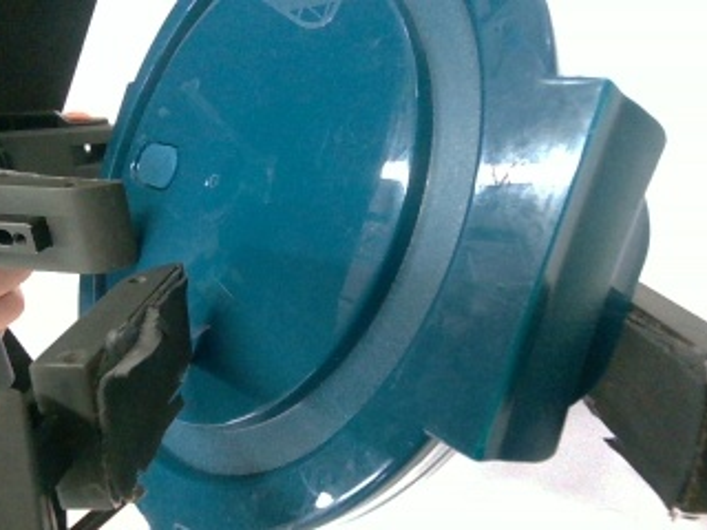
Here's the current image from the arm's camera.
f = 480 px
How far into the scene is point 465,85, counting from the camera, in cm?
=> 6.3 centimeters.
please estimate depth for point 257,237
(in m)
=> 0.085 meters.
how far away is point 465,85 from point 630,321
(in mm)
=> 44 millimeters.
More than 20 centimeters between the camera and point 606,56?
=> No.
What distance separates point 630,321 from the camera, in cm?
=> 7.4 centimeters.
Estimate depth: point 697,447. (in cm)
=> 6.3 centimeters.
